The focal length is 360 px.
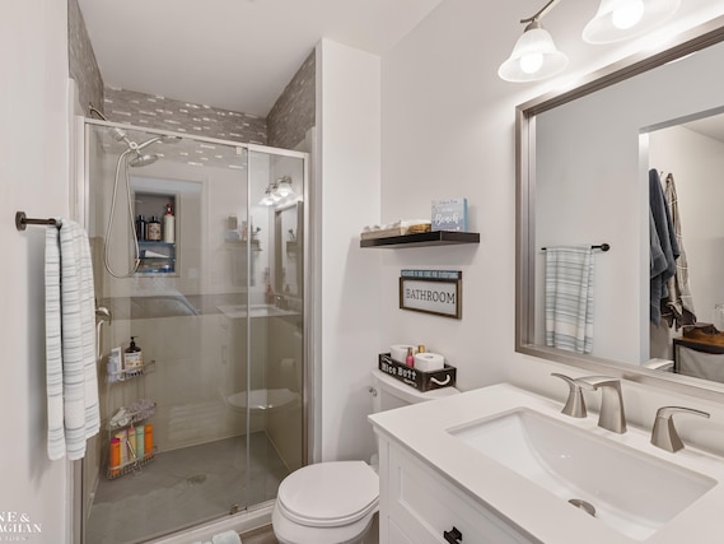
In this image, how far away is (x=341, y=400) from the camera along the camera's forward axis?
77.4 inches

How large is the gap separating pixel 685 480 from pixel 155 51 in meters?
2.79

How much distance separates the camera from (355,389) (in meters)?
2.00

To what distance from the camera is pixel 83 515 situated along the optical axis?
161 centimetres

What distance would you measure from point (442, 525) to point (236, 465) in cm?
162

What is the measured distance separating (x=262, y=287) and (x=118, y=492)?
123 centimetres

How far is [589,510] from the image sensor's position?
83cm

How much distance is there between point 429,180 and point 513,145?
466mm

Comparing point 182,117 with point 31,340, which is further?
point 182,117

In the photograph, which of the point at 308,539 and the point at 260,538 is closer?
the point at 308,539

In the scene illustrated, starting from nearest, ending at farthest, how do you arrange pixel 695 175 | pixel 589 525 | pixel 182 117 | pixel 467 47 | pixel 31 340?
1. pixel 589 525
2. pixel 695 175
3. pixel 31 340
4. pixel 467 47
5. pixel 182 117

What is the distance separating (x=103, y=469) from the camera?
181 centimetres

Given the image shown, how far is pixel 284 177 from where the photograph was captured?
208cm

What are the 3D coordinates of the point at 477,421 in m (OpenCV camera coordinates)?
(0.32, 0.41, 0.99)

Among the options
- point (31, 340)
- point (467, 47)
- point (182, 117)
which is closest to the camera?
point (31, 340)

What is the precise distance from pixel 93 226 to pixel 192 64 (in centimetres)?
115

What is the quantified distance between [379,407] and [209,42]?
6.84 feet

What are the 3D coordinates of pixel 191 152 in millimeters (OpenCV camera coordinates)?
(-892, -627, 1911)

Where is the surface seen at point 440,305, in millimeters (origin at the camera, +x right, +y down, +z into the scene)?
(353, 148, 1604)

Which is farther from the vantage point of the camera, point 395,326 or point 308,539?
point 395,326

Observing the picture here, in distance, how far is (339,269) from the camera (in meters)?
1.96

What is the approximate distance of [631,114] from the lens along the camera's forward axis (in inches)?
38.8

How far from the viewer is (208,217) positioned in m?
1.97
